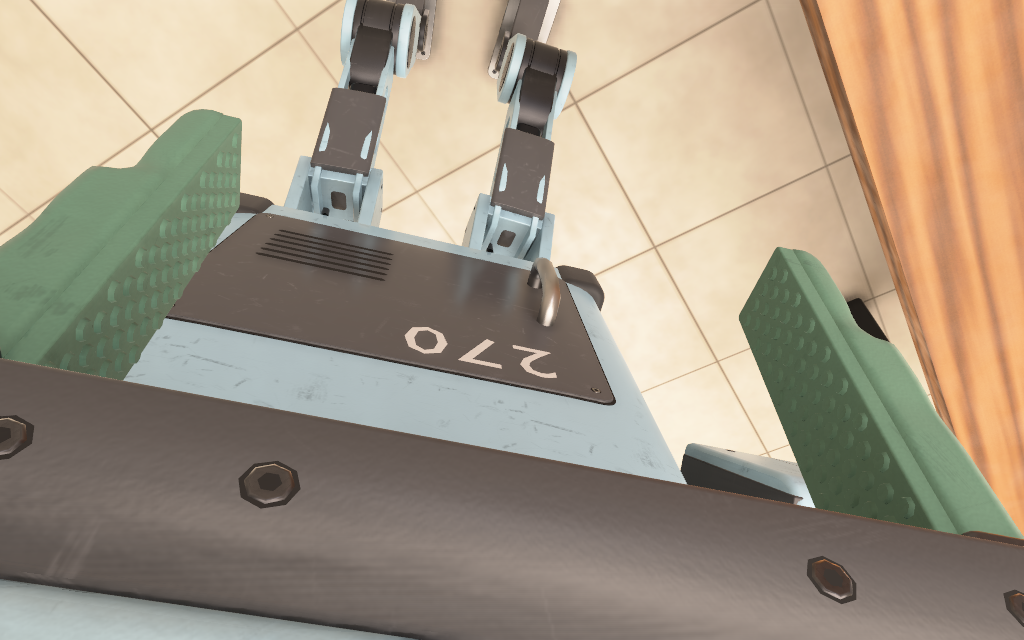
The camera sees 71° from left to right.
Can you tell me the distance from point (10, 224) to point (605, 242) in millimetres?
1376

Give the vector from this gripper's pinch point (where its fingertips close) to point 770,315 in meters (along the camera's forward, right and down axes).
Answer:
(-0.003, 0.053, 0.019)

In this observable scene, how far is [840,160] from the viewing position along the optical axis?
154.7 centimetres

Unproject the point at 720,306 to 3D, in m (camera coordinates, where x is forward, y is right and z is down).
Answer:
(1.780, 0.516, -0.033)

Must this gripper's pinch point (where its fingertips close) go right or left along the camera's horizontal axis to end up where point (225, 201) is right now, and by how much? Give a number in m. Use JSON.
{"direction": "left", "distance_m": 0.055}

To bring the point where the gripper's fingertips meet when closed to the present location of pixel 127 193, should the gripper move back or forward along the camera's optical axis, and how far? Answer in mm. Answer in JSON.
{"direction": "back", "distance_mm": 45}

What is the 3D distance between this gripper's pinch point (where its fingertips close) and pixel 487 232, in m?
0.693

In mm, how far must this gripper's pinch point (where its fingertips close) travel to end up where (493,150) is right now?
1432

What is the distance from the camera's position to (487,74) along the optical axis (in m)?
1.445

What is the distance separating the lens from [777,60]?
1.423m

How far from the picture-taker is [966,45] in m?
0.592

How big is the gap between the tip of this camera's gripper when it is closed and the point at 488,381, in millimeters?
254

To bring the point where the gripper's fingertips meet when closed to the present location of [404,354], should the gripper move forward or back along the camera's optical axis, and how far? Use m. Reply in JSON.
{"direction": "forward", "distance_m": 0.249}

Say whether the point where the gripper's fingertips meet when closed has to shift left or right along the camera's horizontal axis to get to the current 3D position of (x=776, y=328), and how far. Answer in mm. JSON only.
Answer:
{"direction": "right", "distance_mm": 53}

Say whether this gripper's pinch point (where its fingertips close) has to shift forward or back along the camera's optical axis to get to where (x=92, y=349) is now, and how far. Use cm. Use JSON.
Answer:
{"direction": "back", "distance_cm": 6.0}

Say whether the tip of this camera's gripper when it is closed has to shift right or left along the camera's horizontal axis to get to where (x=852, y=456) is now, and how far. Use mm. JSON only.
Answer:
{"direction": "right", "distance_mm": 54}

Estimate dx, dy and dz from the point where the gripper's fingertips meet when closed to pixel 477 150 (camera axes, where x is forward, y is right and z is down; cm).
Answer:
(139.0, -7.4, -34.3)

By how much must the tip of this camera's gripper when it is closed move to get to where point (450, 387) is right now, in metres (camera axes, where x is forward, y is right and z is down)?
(0.229, -0.033, 0.056)

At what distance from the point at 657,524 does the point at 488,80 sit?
147.6cm

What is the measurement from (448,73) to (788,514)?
1.475 m
